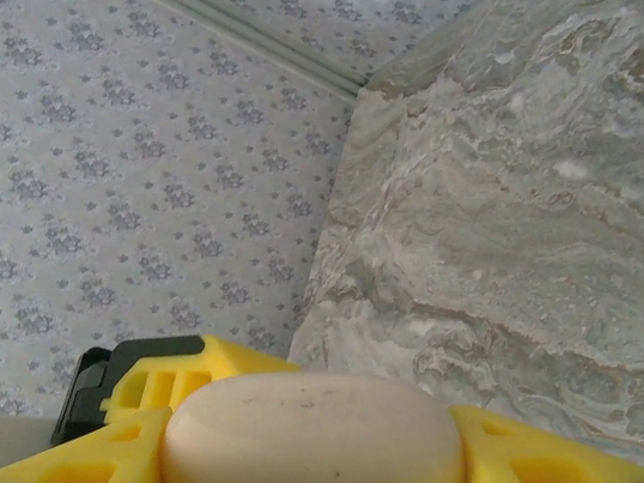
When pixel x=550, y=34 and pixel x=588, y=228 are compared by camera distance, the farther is pixel x=550, y=34.
